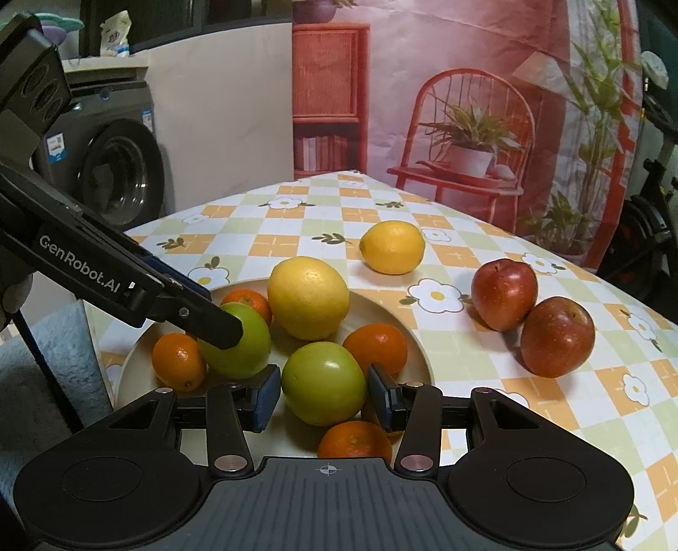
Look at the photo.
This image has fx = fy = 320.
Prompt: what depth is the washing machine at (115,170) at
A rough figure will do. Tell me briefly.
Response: The camera is 96 cm from the washing machine at (115,170).

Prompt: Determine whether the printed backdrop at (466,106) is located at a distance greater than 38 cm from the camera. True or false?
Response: True

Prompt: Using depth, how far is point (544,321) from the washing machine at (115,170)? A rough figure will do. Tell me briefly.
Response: 134 cm or so.

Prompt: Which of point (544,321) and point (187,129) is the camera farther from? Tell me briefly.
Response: point (187,129)

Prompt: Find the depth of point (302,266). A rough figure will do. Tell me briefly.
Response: Estimated at 22 cm.

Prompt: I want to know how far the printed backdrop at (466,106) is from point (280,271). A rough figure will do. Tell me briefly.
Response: Straight line: 84 cm.

